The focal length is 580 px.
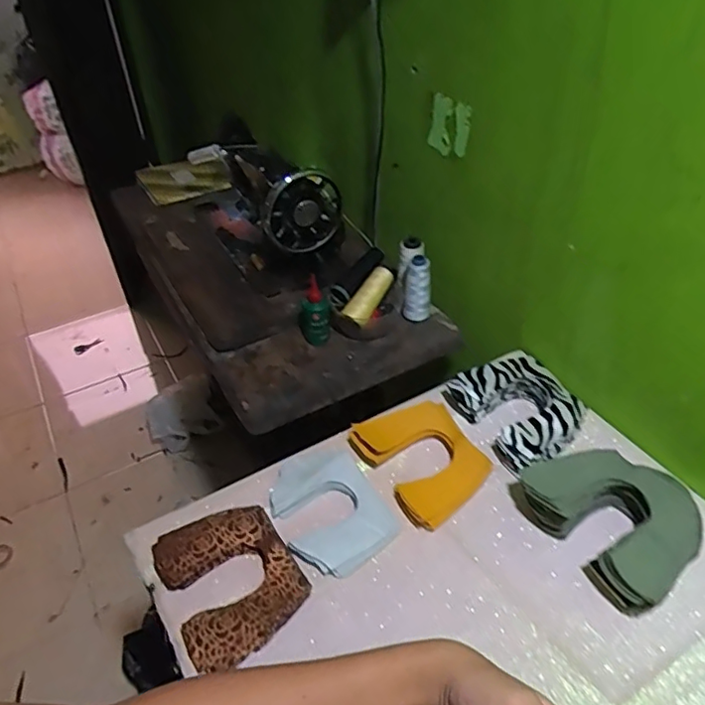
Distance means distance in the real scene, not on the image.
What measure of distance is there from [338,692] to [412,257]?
2.292 ft

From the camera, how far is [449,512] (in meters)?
0.701

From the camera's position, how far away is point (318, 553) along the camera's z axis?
657 mm

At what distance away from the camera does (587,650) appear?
0.578 meters

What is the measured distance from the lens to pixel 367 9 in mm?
937

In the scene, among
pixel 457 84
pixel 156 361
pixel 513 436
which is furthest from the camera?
pixel 156 361

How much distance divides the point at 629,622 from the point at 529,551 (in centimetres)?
11.6

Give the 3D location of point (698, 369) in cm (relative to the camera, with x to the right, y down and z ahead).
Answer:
(39.2, 2.0, 65.7)

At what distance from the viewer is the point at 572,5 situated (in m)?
0.653

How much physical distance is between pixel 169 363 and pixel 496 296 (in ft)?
4.779

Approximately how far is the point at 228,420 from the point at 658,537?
1276 millimetres

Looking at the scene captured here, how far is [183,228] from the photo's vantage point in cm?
120.9

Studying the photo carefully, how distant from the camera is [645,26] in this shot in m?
0.582

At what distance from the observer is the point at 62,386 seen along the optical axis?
2.048 meters

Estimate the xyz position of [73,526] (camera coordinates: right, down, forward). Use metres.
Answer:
(-0.775, 0.485, 1.613)

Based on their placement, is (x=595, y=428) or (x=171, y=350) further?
(x=171, y=350)

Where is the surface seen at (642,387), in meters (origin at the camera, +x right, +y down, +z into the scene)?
(0.367, 0.045, 0.731)

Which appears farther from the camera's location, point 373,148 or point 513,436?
point 373,148

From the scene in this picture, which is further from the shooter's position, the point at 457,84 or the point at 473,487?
the point at 457,84

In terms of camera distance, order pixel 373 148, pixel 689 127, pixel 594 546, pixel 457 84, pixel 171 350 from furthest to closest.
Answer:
pixel 171 350
pixel 373 148
pixel 457 84
pixel 594 546
pixel 689 127

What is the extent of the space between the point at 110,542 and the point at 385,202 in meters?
1.136

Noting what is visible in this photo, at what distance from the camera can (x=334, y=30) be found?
1266 millimetres

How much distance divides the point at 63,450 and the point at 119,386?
1.097ft
